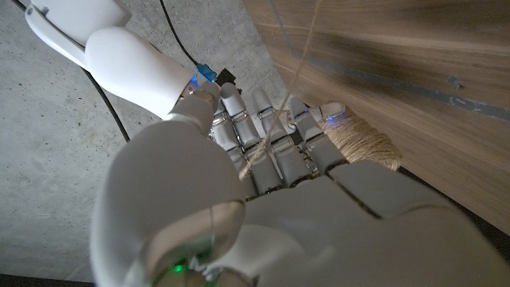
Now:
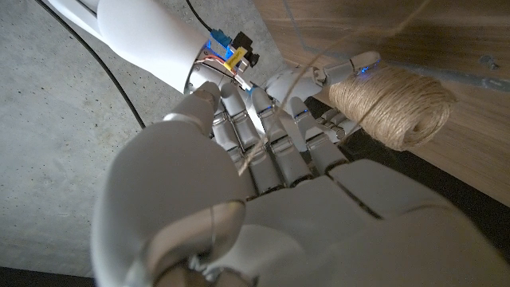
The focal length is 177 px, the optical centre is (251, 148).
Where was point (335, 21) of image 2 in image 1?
[321, 32]
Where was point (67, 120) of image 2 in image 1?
[47, 118]
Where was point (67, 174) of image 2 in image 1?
[47, 175]
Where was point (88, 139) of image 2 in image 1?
[71, 139]
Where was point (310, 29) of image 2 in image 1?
[298, 37]
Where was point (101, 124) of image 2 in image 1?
[85, 123]
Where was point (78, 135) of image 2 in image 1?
[59, 133]
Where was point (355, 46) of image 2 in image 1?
[339, 57]
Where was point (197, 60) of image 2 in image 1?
moved
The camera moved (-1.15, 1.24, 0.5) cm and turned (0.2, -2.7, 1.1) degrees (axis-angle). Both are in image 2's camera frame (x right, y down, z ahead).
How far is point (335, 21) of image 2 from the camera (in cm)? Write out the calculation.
In image 1: (321, 32)
Lens distortion: small, but non-square pixels can throw off triangulation
Depth ≈ 37.7 cm
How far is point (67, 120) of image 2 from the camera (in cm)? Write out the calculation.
In image 1: (47, 118)
Lens distortion: small
With the camera's turn undone = (47, 118) rotated by (-0.2, 2.7, -1.1) degrees = (65, 124)
Disparity in y = 124 − 120 = 4 px, too small to triangulate
Depth ≈ 63.3 cm
